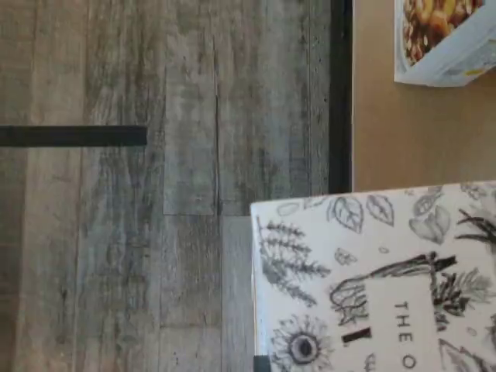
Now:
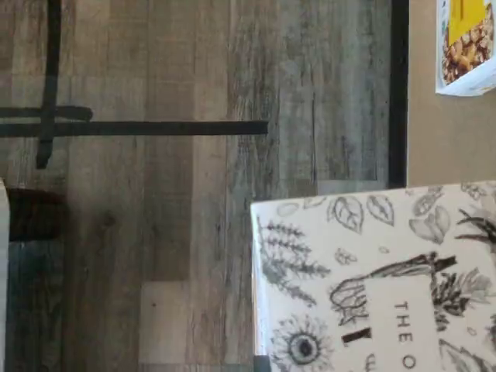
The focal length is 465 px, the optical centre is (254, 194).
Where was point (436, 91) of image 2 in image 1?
[395, 78]
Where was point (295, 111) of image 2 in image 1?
[190, 113]
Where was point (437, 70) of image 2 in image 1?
[396, 47]
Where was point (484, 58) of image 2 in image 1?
[474, 5]
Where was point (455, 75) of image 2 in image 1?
[423, 47]
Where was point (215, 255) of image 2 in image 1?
[58, 337]
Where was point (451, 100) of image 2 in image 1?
[419, 92]
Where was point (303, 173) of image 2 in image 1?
[201, 205]
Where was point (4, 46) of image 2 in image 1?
out of view
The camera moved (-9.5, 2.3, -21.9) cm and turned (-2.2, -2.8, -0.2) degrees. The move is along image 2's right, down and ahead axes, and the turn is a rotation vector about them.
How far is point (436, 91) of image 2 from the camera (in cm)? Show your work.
In image 1: (395, 78)
Lens distortion: small
Without the rotation = (395, 78) rotated by (2.2, 2.8, 0.2) degrees = (422, 57)
Disparity in y = 57 − 91 = -34 px
Pixels from centre = 57 − 194 = -137 px
Depth = (focal length × move down − pixels from centre × move ahead) / disparity = (465 × 2.3 − (-137) × (-21.9)) / (-34) = (1069.5 − 3000.3) / (-34) = -1930.8 / (-34) = 56.8 cm
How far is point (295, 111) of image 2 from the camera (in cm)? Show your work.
In image 1: (190, 113)
Lens distortion: small
Without the rotation = (190, 113) rotated by (2.2, 2.8, 0.2) degrees = (213, 95)
Disparity in x = 213 − 295 = -82 px
Pixels from centre = 213 − 254 = -41 px
Depth = (focal length × move right − pixels from centre × move ahead) / disparity = (465 × (-9.5) − (-41) × (-21.9)) / (-82) = (-4417.5 − 897.9) / (-82) = -5315.4 / (-82) = 64.8 cm
